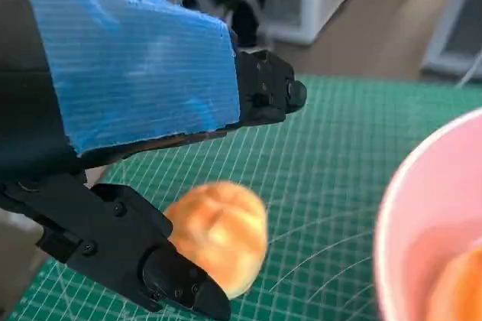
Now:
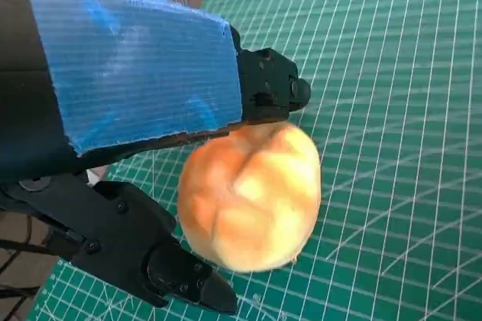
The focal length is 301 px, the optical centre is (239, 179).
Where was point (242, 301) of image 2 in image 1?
out of view
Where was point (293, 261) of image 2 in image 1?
[245, 293]
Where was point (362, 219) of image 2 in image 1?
[294, 262]
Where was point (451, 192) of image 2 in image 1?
[352, 243]
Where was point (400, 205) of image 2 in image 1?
[319, 251]
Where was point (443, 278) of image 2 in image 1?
[346, 302]
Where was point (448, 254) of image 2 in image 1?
[350, 285]
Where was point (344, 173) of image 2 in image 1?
[281, 227]
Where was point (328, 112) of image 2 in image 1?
[271, 181]
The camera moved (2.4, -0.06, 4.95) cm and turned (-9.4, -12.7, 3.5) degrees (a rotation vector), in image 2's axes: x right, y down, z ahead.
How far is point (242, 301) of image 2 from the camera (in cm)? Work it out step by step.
Same point in image 1: out of view, so can't triangulate
Depth ≈ 15.1 cm
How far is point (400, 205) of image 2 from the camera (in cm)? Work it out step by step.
Same point in image 1: (319, 251)
Lens distortion: small
With the camera's turn undone = (319, 251) rotated by (9.4, 12.7, -3.5) degrees = (396, 197)
Shift in y = 197 - 205 = -8 px, too small to triangulate
Depth ≈ 14.6 cm
